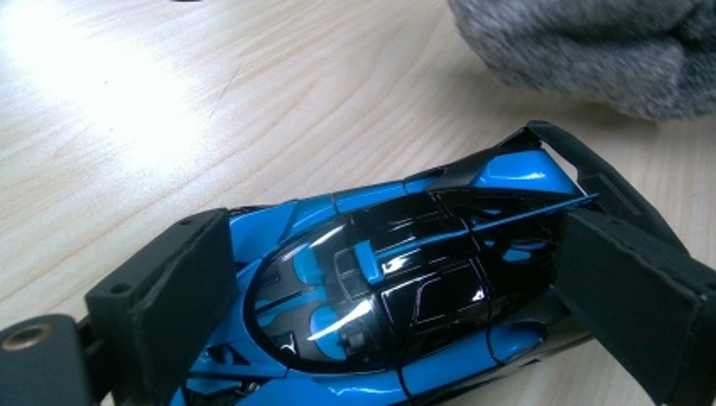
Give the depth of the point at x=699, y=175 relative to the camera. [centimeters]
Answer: 17.0
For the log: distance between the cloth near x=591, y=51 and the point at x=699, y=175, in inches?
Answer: 3.3
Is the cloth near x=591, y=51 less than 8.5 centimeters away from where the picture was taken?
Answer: nope
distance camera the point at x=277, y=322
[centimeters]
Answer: 9.0
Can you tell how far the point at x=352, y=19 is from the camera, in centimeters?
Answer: 23.4
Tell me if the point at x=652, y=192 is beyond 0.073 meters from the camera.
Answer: yep
